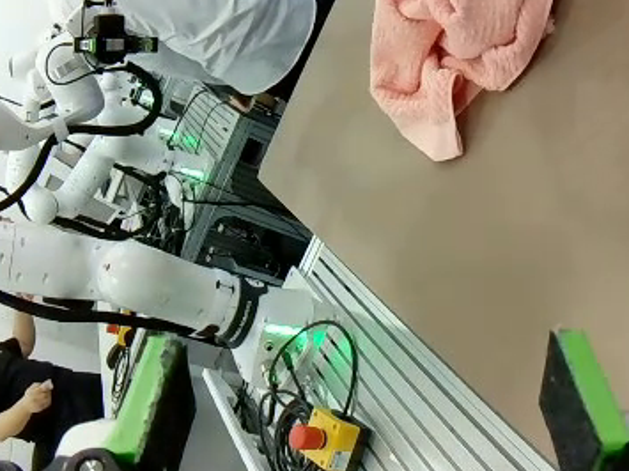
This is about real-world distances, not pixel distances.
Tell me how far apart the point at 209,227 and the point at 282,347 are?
1.142 meters

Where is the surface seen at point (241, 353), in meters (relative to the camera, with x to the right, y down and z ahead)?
(-0.133, 0.217, 1.157)

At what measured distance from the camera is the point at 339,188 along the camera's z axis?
0.932m

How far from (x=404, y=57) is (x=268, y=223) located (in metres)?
1.437

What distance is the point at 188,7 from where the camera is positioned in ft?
4.546

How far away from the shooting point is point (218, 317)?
3.565 feet

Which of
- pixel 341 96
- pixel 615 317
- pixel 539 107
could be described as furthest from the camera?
pixel 341 96

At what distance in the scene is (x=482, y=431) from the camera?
2.380 ft

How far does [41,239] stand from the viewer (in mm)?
949

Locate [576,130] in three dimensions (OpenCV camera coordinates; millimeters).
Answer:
(239, -94, 544)

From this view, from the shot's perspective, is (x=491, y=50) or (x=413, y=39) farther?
(x=413, y=39)

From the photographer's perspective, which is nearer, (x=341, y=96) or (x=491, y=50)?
(x=491, y=50)

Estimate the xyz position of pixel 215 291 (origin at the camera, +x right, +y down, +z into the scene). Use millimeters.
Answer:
(-168, 96, 1077)

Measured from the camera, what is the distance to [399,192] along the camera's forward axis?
30.80 inches

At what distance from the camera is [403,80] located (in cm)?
78.8

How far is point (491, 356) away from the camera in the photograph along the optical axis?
55.7 cm

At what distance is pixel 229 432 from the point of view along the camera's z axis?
45.61 inches

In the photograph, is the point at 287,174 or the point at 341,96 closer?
the point at 341,96

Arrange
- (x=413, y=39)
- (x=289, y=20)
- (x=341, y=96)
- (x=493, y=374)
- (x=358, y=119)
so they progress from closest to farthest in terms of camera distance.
(x=493, y=374) < (x=413, y=39) < (x=358, y=119) < (x=341, y=96) < (x=289, y=20)

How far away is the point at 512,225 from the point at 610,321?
159 millimetres

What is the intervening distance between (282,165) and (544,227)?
0.681 meters

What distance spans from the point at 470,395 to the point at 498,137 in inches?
12.77

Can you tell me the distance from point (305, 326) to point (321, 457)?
0.291 meters
